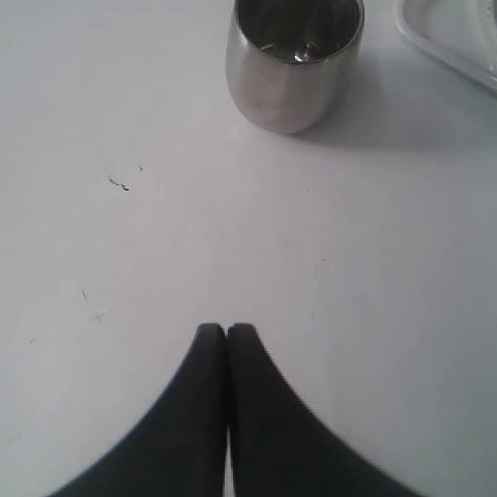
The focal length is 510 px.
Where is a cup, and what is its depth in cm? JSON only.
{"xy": [292, 49], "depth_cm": 31.6}
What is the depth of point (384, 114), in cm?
32.8
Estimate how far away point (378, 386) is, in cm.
26.2
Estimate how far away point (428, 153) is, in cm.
31.7
